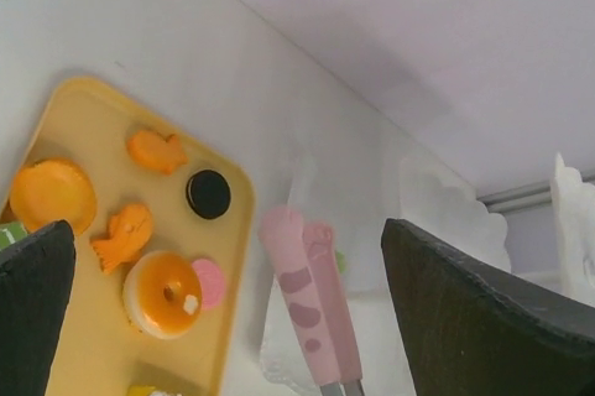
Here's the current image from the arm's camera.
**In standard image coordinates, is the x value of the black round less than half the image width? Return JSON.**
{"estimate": "yes"}

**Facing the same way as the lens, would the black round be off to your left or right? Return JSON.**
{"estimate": "left"}

